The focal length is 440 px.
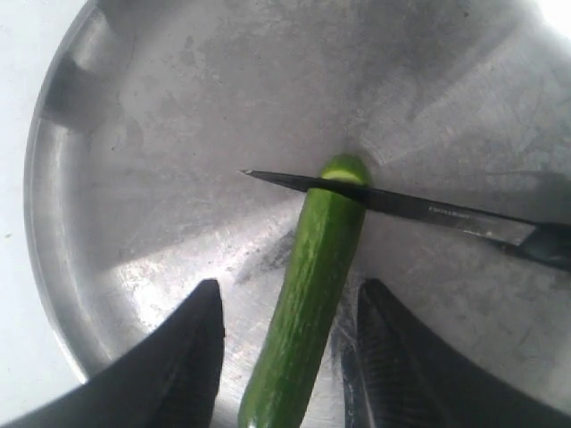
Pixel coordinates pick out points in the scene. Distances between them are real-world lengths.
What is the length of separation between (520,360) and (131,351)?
0.153m

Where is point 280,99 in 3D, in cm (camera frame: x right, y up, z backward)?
(-0.1, 4.1, -19.1)

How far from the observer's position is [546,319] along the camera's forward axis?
0.567ft

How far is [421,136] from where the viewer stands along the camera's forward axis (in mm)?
185

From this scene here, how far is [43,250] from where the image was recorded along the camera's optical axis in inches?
7.44

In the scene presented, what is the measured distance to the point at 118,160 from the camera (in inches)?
7.60

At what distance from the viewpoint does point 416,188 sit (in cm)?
18.2

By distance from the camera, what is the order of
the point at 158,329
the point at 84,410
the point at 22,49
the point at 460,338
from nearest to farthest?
the point at 84,410, the point at 158,329, the point at 460,338, the point at 22,49

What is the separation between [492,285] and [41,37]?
0.223 metres

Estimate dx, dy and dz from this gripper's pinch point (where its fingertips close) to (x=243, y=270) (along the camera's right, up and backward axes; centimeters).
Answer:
(-1.9, 0.0, -6.2)

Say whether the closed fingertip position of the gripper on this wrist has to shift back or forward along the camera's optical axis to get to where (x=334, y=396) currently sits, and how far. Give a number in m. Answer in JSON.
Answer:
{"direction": "forward", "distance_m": 0.050}

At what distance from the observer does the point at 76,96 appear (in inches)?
7.67

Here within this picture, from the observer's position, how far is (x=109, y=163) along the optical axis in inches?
7.61

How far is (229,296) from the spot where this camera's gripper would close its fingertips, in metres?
0.067

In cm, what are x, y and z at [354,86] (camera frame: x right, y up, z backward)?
(3.0, 4.7, -18.9)

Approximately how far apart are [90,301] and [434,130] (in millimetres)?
162

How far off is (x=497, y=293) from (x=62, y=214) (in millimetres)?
182

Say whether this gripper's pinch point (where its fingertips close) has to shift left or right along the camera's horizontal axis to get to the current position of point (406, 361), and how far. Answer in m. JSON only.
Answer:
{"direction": "right", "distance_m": 0.020}

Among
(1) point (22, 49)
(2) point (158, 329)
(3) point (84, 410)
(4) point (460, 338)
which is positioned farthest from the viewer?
(1) point (22, 49)

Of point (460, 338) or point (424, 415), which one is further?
point (460, 338)

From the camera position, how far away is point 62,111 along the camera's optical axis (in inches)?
7.65

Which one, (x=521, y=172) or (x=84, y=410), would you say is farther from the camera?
(x=521, y=172)

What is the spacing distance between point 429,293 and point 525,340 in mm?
39

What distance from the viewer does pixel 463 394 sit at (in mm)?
67

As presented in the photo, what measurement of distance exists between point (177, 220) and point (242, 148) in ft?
0.136

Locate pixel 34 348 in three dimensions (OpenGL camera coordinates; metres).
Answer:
(-0.108, -0.067, -0.192)

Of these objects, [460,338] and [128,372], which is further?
[460,338]
